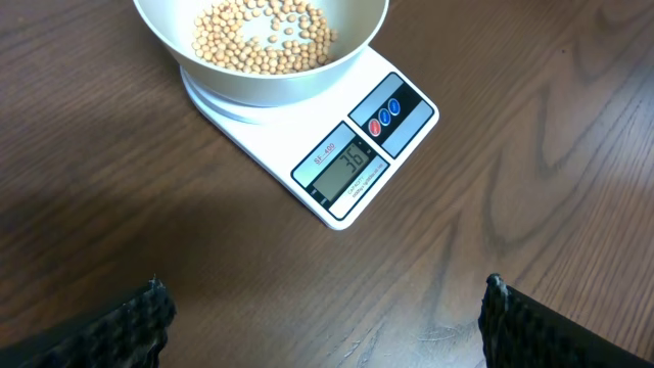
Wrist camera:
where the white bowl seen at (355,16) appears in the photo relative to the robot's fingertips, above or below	Above.
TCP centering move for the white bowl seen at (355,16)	20 millimetres right / 76 millimetres up.
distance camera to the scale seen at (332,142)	273 millimetres.
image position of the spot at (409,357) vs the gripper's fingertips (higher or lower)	Lower.
